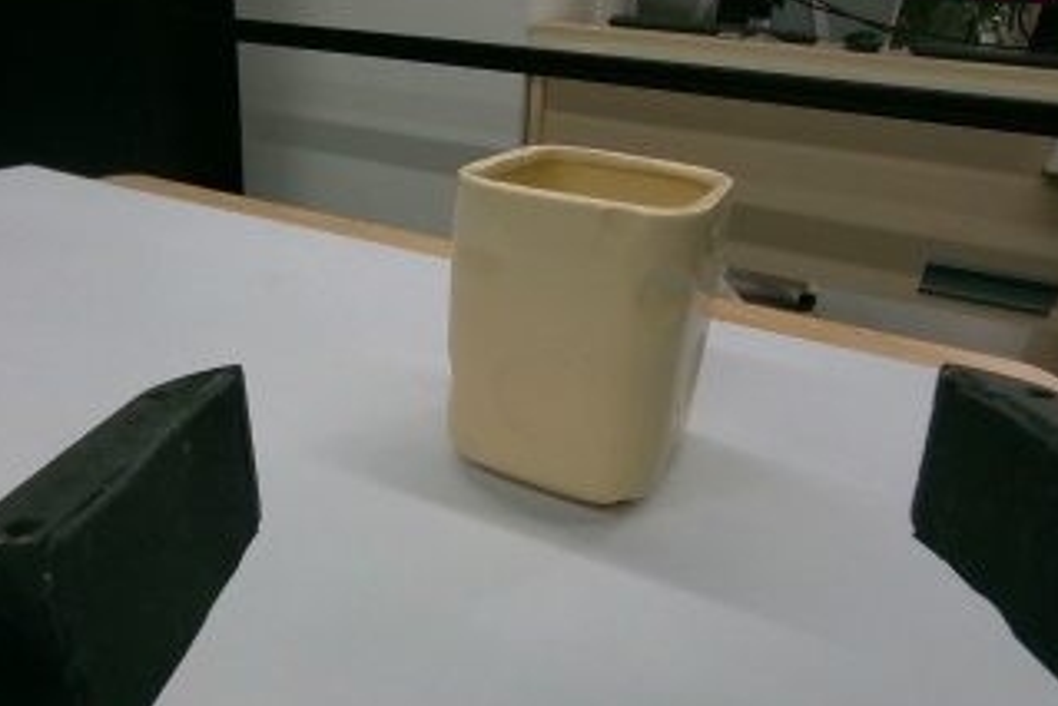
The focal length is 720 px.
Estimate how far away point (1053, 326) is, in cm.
124.6
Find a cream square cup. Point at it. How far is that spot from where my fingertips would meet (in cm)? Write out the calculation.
Where the fingertips would meet: pixel (579, 389), depth ~ 11.2 cm
Cream square cup: pixel (588, 223), depth ~ 20.9 cm
Ahead = object depth - fingertip depth = 20.9 - 11.2 = 9.7 cm
Right of the fingertips ~ 1.0 cm
Down from the fingertips ~ -4.2 cm
Distance = sqrt(ahead**2 + right**2 + down**2) = sqrt(9.7**2 + 1.0**2 + (-4.2)**2) = 10.6 cm
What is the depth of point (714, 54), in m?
1.16
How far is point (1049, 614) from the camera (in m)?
0.07
